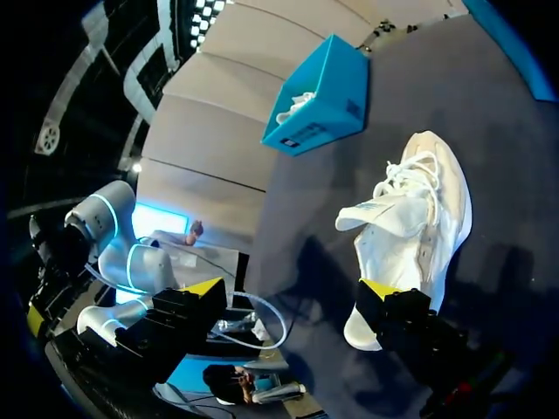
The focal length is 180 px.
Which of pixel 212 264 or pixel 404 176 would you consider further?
pixel 212 264

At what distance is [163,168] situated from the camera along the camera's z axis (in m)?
1.479

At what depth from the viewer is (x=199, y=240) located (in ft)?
6.047

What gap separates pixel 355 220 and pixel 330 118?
0.327 m

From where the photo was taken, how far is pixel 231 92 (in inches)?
58.76

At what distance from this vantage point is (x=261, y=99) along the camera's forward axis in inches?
64.47

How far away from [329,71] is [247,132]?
150.3cm

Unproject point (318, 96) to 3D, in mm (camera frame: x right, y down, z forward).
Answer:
(53, -239, 315)

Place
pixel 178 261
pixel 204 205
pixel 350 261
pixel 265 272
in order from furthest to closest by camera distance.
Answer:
pixel 204 205 > pixel 178 261 > pixel 265 272 > pixel 350 261

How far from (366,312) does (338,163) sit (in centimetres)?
39.7

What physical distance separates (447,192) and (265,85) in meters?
2.129

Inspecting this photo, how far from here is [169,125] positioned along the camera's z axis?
53.13 inches

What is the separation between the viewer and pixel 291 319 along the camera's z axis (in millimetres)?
448

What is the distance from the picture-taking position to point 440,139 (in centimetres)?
16.6

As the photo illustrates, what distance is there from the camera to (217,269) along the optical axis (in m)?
1.049

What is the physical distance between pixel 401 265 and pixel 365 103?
39.3 cm

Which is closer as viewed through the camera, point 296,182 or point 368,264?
point 368,264

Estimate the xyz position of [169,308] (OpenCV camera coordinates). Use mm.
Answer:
(-56, 43, 62)

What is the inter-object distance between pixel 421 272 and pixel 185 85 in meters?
2.118

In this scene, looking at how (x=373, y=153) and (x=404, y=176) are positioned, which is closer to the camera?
(x=404, y=176)

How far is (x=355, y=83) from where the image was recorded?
1.166 feet

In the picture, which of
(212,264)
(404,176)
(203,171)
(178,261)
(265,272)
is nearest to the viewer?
(404,176)

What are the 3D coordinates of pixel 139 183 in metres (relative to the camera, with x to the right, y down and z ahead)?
(-1.614, -0.327, 1.430)
